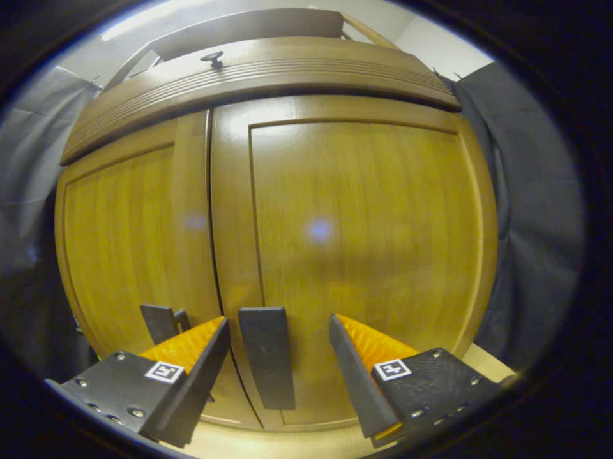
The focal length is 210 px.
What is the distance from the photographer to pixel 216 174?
138mm

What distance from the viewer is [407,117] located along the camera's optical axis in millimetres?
148

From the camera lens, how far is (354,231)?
0.478 ft

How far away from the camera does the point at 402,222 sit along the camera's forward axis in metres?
0.147

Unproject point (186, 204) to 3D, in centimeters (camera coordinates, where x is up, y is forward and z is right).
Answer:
(2.3, 13.8, -9.2)

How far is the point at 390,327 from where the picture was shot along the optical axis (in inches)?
5.90

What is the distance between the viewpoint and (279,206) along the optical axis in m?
0.143

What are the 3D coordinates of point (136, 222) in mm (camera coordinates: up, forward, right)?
(8, 137, -150)

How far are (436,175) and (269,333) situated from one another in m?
0.203

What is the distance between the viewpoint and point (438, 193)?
5.97 inches

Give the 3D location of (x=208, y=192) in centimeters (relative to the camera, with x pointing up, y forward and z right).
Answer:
(3.2, 13.9, -7.3)

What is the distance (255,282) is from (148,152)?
16.6 centimetres

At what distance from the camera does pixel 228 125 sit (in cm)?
13.9

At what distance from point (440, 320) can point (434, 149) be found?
0.184 metres

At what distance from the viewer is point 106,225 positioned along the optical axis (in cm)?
13.1

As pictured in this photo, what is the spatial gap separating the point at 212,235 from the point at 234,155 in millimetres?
72

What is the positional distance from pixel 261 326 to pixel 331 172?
0.138 m

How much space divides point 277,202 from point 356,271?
0.270ft
